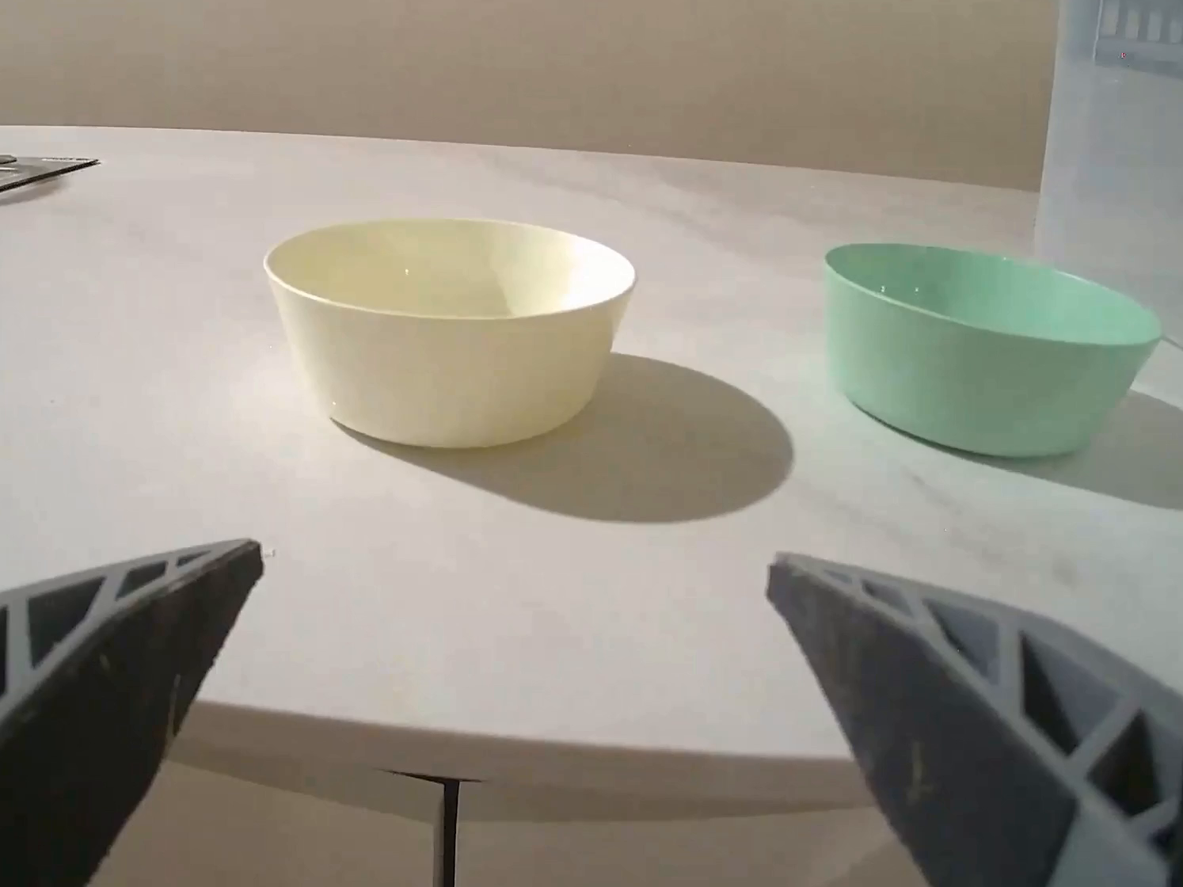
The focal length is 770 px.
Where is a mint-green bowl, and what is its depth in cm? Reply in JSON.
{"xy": [985, 358], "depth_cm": 22.0}
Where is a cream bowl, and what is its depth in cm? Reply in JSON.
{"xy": [449, 325], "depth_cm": 19.7}
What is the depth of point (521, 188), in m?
0.646
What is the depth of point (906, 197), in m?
0.759
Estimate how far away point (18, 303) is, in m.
0.325
